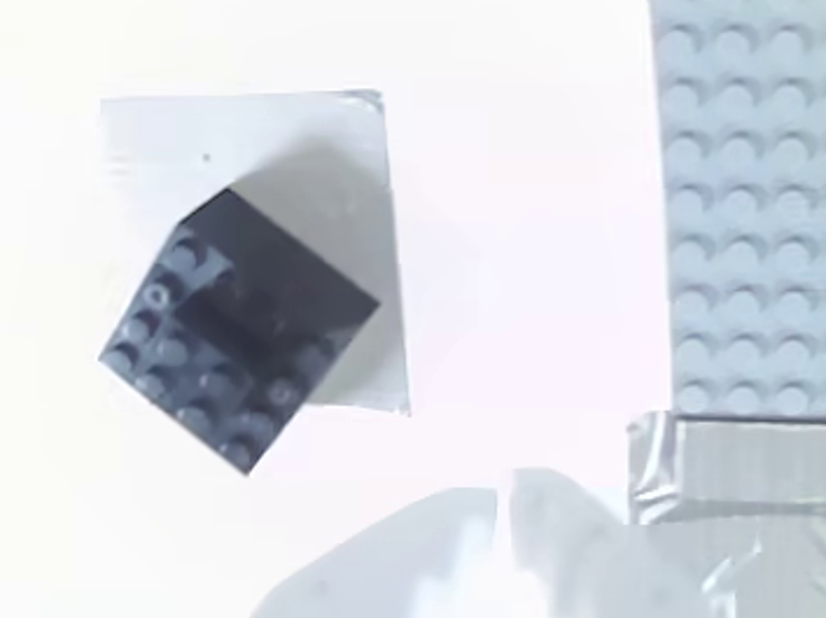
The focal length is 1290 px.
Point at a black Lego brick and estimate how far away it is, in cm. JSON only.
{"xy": [239, 322], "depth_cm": 20.0}
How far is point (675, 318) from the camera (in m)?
0.198
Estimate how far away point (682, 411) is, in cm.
20.3
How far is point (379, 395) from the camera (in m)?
0.219
